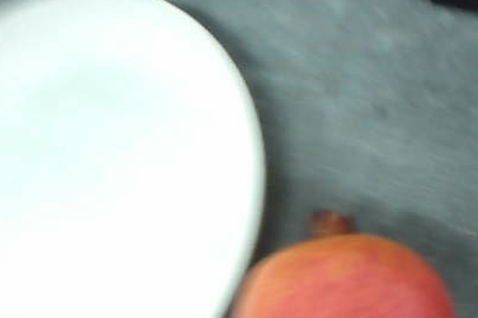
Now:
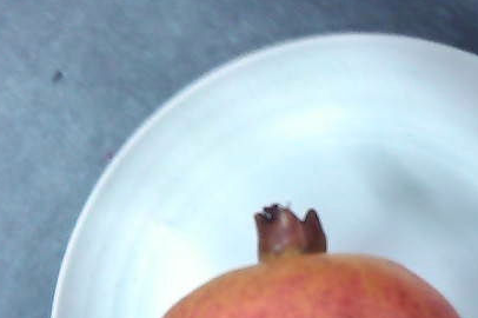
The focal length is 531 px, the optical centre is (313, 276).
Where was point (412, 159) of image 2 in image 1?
[87, 70]
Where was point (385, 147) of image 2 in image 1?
[68, 70]
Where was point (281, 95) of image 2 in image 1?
out of view
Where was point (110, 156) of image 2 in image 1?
out of view
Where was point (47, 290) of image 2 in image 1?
out of view
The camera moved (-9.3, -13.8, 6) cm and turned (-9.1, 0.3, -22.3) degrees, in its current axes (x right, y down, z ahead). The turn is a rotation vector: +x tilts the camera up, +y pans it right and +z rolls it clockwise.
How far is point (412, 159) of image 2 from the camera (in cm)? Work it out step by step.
Same point in image 1: (87, 70)
Lens distortion: small
With the camera's turn undone = (87, 70) rotated by (9.1, -0.3, 22.3) degrees = (184, -114)
Disparity in y = -114 - 159 = -273 px
Pixels from centre = -114 - 276 = -390 px
Depth = (focal length · move down - pixels from centre · move ahead) / disparity = (531 · (-13.8) - (-390) · 6) / (-273) = (-7327.8 - (-2340)) / (-273) = -4987.8 / (-273) = 18.3 cm
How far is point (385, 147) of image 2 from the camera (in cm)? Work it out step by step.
Same point in image 1: (68, 70)
Lens distortion: small
With the camera's turn undone = (68, 70) rotated by (9.1, -0.3, 22.3) degrees = (165, -122)
Disparity in y = -122 - 147 = -269 px
Pixels from centre = -122 - 276 = -398 px
Depth = (focal length · move down - pixels from centre · move ahead) / disparity = (531 · (-13.8) - (-398) · 6) / (-269) = (-7327.8 - (-2388)) / (-269) = -4939.8 / (-269) = 18.4 cm
